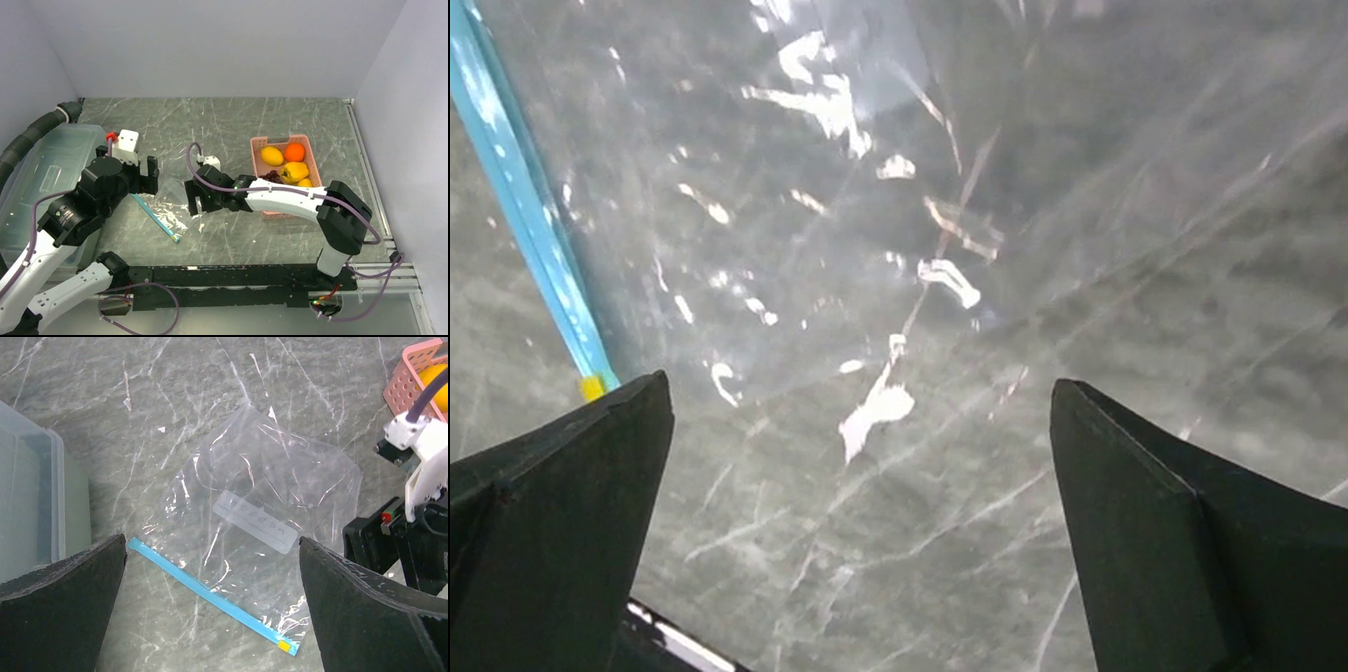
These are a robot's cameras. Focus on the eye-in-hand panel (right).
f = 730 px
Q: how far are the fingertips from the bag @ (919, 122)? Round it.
0.09m.
